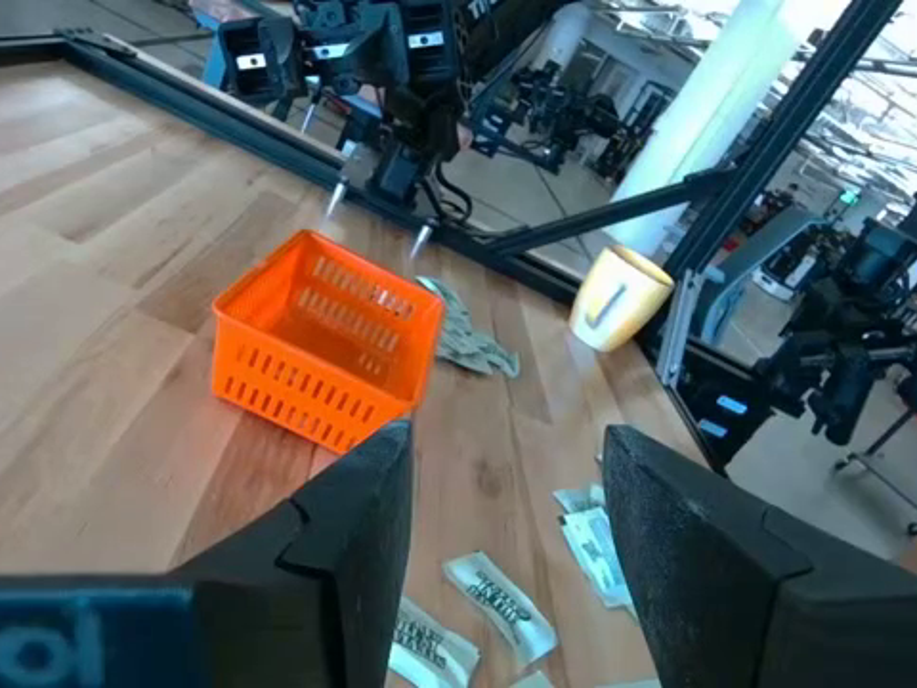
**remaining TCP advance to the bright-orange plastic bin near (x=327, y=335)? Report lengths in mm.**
321 millimeters along the approach axis.

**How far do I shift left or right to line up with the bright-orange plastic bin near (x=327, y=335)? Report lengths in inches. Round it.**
About 4 inches left.

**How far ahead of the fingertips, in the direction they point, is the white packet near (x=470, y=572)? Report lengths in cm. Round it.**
16 centimeters from the fingertips.

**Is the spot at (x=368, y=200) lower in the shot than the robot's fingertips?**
No.

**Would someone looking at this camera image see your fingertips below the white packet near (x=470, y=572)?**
No.

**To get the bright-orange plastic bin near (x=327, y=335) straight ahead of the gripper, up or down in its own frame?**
It's down.

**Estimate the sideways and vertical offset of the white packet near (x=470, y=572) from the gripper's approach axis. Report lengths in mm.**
Shift 6 millimeters left and 159 millimeters down.

